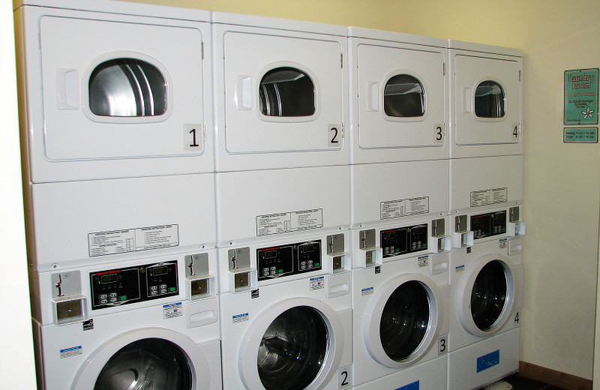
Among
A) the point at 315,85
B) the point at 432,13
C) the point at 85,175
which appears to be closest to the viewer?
the point at 85,175

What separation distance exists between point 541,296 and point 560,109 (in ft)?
4.35

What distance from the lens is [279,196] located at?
101 inches

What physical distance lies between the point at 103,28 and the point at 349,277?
5.60ft

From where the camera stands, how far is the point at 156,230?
2.24m

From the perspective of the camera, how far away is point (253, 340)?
2486 millimetres

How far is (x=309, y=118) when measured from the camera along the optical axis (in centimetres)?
262

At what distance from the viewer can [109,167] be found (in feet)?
6.94

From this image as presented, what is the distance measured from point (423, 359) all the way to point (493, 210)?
111cm

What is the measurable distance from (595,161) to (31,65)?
330 cm

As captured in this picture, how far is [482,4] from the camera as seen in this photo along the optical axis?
384cm

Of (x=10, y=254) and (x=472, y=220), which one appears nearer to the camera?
(x=10, y=254)

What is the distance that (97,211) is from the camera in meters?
2.10

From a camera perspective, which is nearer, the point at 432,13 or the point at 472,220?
the point at 472,220

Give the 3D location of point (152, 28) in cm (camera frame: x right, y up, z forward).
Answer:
(-61, 69, 217)

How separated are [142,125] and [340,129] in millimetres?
1043

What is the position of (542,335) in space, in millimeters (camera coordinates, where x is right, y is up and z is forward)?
(1749, -1014, 3770)

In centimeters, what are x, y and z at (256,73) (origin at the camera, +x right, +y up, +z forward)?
(-20, 56, 244)

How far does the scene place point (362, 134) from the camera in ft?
9.29

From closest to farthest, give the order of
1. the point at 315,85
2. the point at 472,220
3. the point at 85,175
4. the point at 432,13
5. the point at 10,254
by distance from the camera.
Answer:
the point at 10,254 < the point at 85,175 < the point at 315,85 < the point at 472,220 < the point at 432,13

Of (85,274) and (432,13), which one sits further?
(432,13)

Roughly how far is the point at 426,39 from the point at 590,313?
2.14 meters

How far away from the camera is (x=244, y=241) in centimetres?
249
